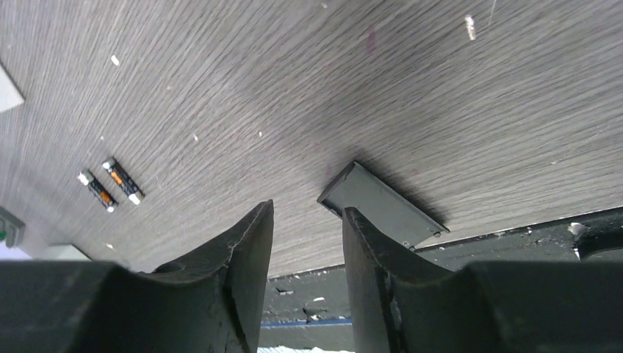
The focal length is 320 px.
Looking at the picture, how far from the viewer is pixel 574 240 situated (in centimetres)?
14.5

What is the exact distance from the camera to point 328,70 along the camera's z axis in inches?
5.47

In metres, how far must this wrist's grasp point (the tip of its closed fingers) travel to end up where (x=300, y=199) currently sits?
0.05

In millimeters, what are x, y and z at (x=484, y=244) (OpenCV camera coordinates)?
(90, 35, 165)

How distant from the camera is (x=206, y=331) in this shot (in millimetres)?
60

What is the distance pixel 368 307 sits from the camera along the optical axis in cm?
8.0

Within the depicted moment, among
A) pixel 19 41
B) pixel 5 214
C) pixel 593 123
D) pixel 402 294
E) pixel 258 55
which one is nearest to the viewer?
pixel 402 294

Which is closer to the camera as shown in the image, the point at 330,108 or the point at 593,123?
the point at 593,123

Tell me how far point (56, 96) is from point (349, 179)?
221mm

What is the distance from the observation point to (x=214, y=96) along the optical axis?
0.566ft

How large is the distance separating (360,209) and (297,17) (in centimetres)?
10.5

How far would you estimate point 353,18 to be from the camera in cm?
12.2

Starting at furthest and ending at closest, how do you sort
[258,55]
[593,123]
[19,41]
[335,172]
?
[19,41]
[335,172]
[258,55]
[593,123]

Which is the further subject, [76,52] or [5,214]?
[5,214]

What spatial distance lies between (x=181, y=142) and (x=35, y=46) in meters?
0.11

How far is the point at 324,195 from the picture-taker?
0.18m

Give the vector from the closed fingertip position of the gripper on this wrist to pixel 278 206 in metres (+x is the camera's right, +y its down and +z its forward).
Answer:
(-0.020, 0.002, 0.061)

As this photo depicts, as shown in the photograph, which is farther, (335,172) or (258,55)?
(335,172)

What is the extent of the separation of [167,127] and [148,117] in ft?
0.05

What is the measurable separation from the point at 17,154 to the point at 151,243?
15.9 centimetres

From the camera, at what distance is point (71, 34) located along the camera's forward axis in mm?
184

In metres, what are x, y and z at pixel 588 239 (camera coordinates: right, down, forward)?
(0.124, 0.028, 0.141)

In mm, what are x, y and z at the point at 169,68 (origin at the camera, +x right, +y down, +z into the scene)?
(-79, -59, 173)

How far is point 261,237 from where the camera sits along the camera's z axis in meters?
0.12

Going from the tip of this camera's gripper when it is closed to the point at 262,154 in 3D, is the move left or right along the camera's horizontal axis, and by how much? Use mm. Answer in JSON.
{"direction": "left", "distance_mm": 27}

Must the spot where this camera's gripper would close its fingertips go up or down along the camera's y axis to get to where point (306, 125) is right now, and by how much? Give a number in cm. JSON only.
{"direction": "up", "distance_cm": 4.3}

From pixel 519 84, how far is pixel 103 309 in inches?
5.34
